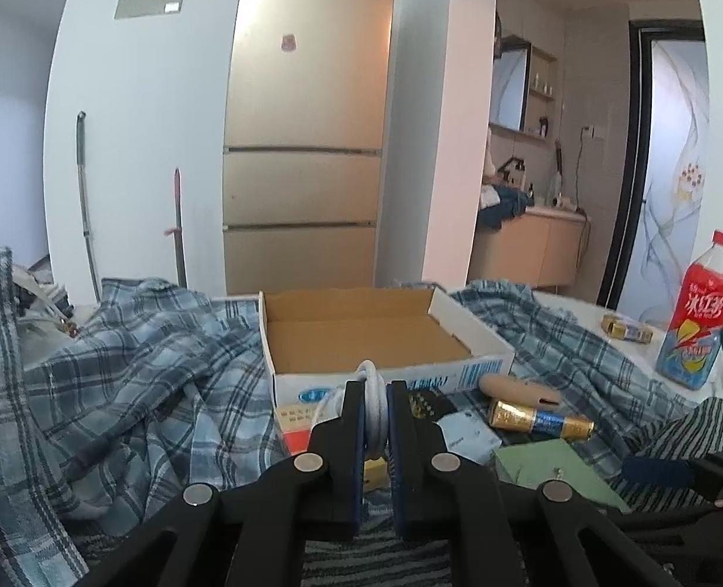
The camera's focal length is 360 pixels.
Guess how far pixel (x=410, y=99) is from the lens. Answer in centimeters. 145.4
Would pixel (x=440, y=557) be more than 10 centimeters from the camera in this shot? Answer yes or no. yes
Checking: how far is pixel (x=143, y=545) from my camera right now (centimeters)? 4.5
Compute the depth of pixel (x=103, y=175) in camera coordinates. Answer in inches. 49.4
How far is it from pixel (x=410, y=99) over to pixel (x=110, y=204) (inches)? 56.6
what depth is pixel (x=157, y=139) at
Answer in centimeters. 129.6
